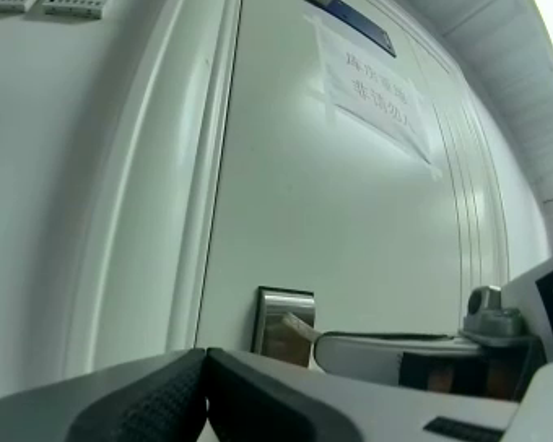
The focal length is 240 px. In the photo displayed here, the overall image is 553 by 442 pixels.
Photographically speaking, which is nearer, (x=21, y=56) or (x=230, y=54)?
(x=21, y=56)

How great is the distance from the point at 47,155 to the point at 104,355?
7.35 inches

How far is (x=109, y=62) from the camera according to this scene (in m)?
0.203

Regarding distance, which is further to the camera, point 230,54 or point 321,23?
point 321,23

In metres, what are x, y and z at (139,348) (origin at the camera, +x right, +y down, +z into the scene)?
(-0.106, 0.106, 0.163)

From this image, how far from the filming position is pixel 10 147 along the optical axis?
0.445 ft

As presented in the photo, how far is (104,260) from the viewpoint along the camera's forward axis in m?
0.152

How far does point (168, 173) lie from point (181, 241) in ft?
0.211

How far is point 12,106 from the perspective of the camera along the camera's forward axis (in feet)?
0.458

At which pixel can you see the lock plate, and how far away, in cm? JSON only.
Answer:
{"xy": [283, 330], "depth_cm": 24.4}

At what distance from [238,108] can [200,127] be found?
0.065 metres

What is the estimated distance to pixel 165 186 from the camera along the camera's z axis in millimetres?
200

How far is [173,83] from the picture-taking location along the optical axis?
220mm

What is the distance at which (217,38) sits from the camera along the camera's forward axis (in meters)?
0.285

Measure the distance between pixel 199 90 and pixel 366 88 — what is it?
344mm

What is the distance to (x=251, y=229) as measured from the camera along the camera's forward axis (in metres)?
0.258

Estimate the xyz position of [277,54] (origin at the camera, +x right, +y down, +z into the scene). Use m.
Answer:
(0.014, -0.254, 0.347)
